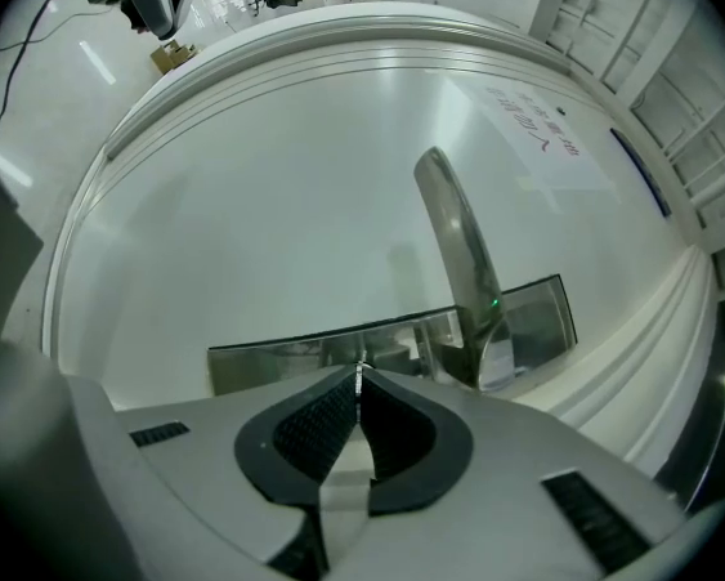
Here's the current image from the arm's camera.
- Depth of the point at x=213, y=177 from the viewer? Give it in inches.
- It's 7.3 inches away.
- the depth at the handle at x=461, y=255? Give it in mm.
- 89 millimetres from the camera.
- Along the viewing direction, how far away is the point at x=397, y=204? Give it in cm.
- About 16.2 centimetres from the camera.
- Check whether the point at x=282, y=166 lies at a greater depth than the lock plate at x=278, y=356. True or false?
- true
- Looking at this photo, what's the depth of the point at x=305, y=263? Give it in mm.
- Depth: 156 millimetres.
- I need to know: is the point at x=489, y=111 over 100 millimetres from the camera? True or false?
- true
